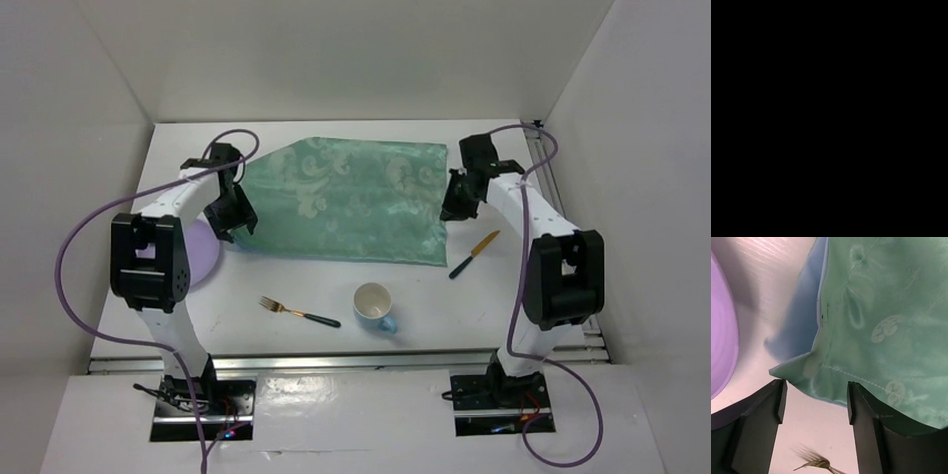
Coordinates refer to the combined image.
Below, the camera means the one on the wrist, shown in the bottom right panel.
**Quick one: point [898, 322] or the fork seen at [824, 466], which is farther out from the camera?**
fork seen at [824, 466]

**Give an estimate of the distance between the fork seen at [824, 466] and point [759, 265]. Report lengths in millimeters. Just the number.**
266

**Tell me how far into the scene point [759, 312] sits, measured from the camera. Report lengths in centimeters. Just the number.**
16

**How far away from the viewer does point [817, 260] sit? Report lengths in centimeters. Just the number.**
14

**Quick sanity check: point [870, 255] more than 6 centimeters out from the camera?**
Yep

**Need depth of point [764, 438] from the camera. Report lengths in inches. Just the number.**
4

